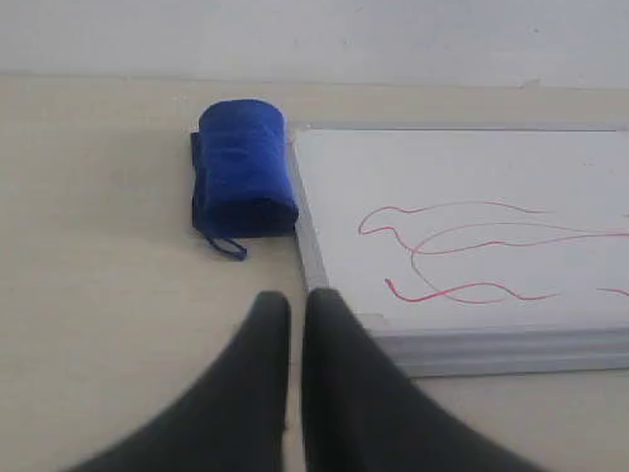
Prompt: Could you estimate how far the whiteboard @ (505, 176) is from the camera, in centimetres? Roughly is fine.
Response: About 54 centimeters

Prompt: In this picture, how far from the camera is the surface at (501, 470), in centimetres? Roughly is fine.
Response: About 6 centimeters

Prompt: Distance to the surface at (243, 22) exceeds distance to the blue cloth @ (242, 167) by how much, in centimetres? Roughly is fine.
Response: About 18 centimeters

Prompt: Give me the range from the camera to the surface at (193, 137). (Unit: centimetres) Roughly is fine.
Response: About 54 centimeters

